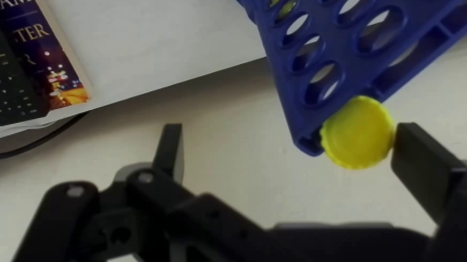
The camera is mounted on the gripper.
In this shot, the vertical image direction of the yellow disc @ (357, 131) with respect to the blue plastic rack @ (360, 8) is down.
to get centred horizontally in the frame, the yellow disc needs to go left.
